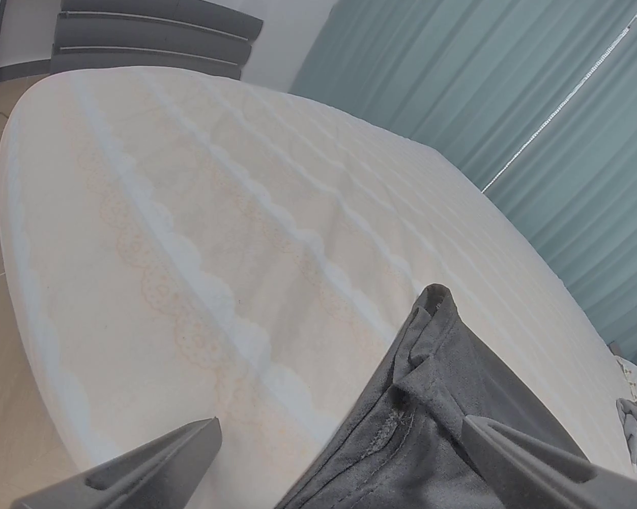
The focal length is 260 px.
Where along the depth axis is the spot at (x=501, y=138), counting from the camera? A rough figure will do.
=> 125 centimetres
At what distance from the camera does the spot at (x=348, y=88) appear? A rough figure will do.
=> 175 centimetres
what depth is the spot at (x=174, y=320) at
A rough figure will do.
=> 10 centimetres
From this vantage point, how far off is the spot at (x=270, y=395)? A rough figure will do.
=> 10 centimetres
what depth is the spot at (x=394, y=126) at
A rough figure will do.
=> 163 centimetres
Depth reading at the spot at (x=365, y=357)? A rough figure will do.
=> 14 centimetres
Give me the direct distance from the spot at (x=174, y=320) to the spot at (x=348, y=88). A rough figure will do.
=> 206 centimetres
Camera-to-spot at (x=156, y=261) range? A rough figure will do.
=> 12 centimetres
